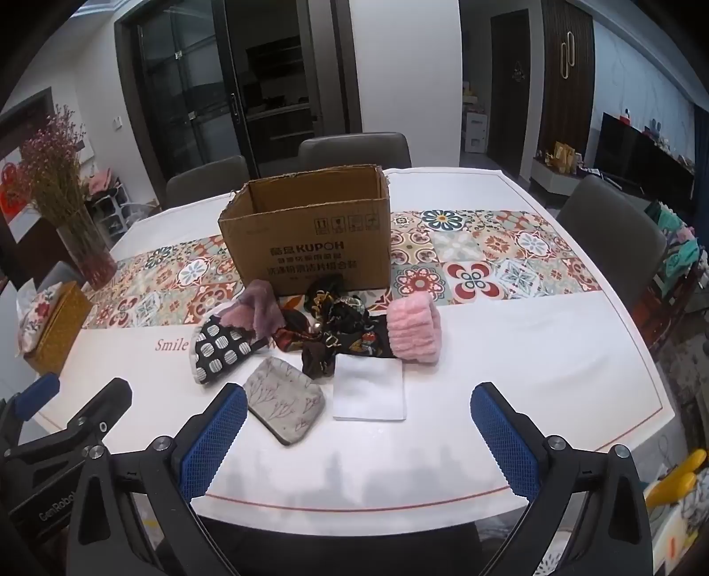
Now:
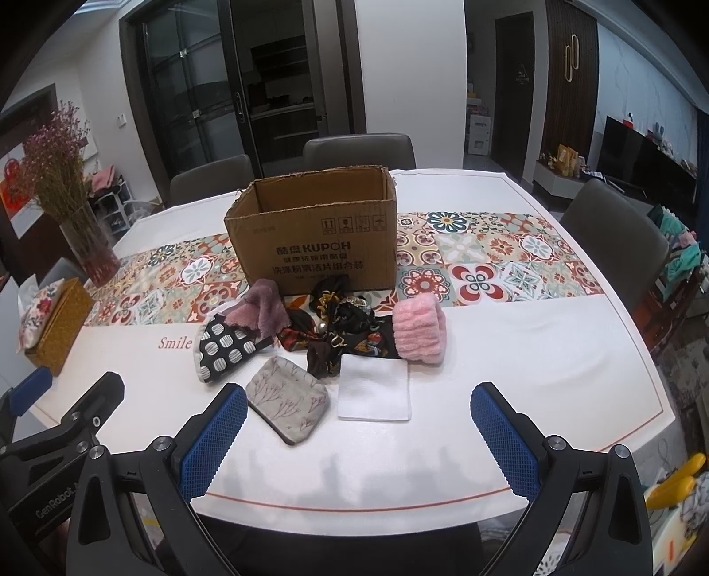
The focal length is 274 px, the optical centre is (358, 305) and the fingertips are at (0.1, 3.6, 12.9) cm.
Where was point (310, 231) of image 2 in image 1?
[303, 232]
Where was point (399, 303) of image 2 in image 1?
[394, 302]
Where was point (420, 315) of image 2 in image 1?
[414, 314]
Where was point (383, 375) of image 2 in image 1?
[378, 375]
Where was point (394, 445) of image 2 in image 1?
[390, 444]
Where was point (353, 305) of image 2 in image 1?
[347, 304]
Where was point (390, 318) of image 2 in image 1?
[384, 318]
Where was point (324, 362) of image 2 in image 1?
[319, 362]
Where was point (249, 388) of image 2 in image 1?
[245, 389]
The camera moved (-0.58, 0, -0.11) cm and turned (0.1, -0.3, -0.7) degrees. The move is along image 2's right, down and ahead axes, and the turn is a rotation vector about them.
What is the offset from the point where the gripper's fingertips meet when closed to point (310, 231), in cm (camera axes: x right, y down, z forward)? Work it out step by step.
Match in image 1: (303, 232)
Lens distortion: small
Corrected for the turn = (303, 232) rotated by (-0.1, 0.3, 0.7) degrees = (305, 232)
Parallax in x = 305 - 310 = -5 px, too small to triangulate
Depth ≈ 34.8 cm
Right of the camera ≈ -6.4 cm
Down from the camera ≈ -9.7 cm
Offset = (right, down, depth) - fingertips = (-6.4, -9.7, 34.8) - (0.1, 3.6, 12.9) = (-6.5, -13.3, 21.9) cm
Between the fingers? no
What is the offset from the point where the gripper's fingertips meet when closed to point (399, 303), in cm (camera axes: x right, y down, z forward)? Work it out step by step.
Match in image 1: (394, 302)
Lens distortion: small
Corrected for the turn = (394, 302) rotated by (-0.1, 0.3, 0.7) degrees = (395, 303)
Parallax in x = 395 - 399 = -4 px, too small to triangulate
Depth ≈ 33.0 cm
Right of the camera = (x - centre x) × depth / focal length = (399 - 358) × 33.0 / 274 = 4.9 cm
Down from the camera = (y - centre y) × depth / focal length = (303 - 305) × 33.0 / 274 = -0.2 cm
Offset = (right, down, depth) - fingertips = (4.9, -0.2, 33.0) - (0.1, 3.6, 12.9) = (4.8, -3.8, 20.1) cm
Between the fingers? no
